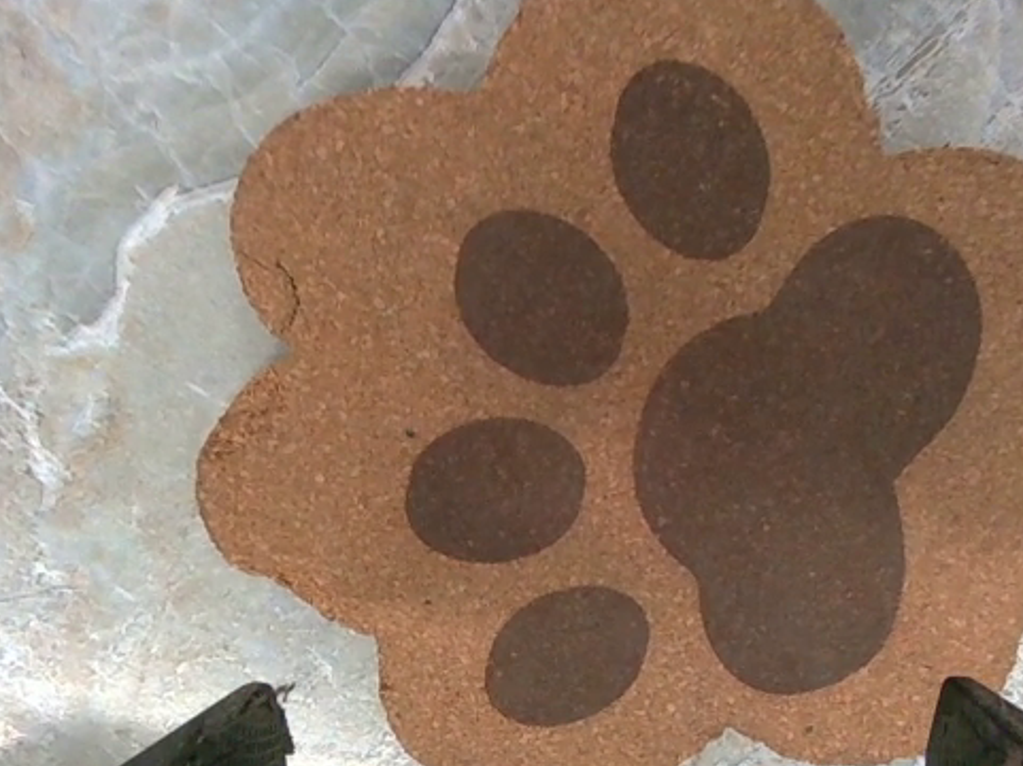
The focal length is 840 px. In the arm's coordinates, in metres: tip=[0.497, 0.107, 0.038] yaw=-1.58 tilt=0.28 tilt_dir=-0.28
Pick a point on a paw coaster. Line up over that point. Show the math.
Paw coaster: at (656, 367)
Going straight down, the gripper lands at: (594, 633)
Error right in the image ≈ 0.009 m
Error up in the image ≈ 0.038 m
Image right, in the arm's axes = (cos(yaw), sin(yaw)) = (cos(-1.58), sin(-1.58)) = (-0.009, -1.000)
Image up, in the arm's axes = (-sin(yaw), cos(yaw)) = (1.000, -0.009)
Move = error right × image right + error up × image up = 0.009 × (-0.009, -1.000) + 0.038 × (1.000, -0.009) = (0.038, -0.009) m
Goal = tip + move = (0.497, 0.107) + (0.038, -0.009) = (0.535, 0.098) m
Distance to move = √(0.038² + (-0.009)²) = 0.039 m
Lined up to begin with (within 0.02 m)? 0.039 ≥ 0.02, so no
